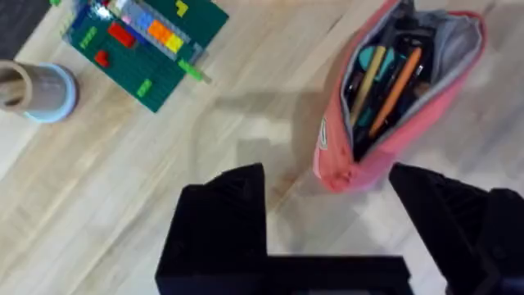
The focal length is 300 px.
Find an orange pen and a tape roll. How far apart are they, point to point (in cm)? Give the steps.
Orange pen: pixel (395, 88), depth ≈ 33.4 cm
Tape roll: pixel (37, 90), depth ≈ 34.8 cm
Offset in the image plane ≈ 41.1 cm
Depth offset = 34.8 - 33.4 = 1.4 cm
Total distance = √(offset in the image plane² + depth offset²) = √(41.1² + 1.4²) = 41.1 cm
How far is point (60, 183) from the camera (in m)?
0.41
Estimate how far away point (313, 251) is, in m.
0.39
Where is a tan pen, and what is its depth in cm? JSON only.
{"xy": [363, 90], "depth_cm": 33.6}
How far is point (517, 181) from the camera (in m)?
0.36
